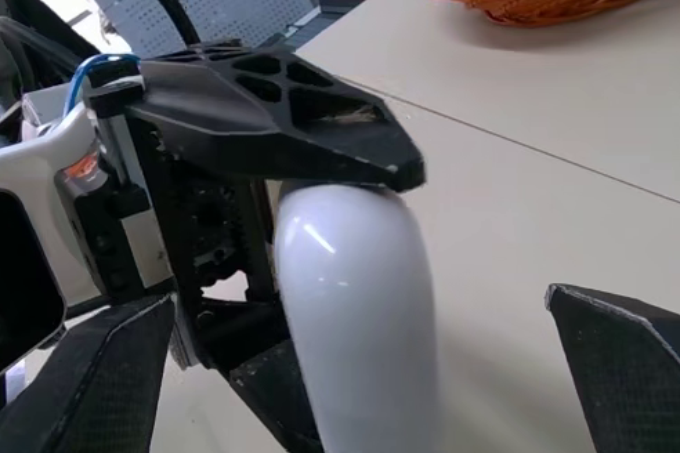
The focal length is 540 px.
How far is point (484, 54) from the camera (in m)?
0.435
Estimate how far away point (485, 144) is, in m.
0.359
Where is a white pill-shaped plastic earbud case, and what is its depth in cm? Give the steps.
Pixel: (353, 271)
Edges: (293, 344), (434, 332)
Span in the image = √((434 - 293)² + (344 - 332)²) = 142 px
True span ≈ 1.9 cm
Distance = focal length × true span / span in the image = 540 × 1.9 / 142 = 7.2 cm
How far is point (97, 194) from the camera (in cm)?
13.3
